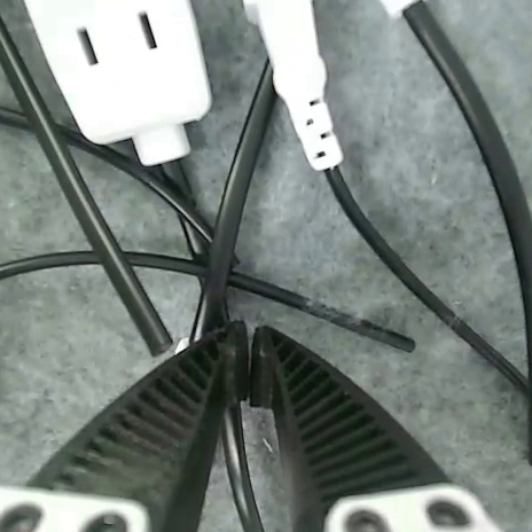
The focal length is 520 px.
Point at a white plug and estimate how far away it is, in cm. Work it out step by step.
Pixel: (119, 41)
Opposite edges: (56, 81), (200, 43)
Size in the image = √((200 - 56)² + (81 - 43)²) = 149 px
Actual size ≈ 2.9 cm
Depth = focal length × actual size / size in the image = 520 × 2.9 / 149 = 10.1 cm
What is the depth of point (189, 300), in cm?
13.0
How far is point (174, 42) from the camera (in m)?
0.102
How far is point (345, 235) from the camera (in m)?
0.130
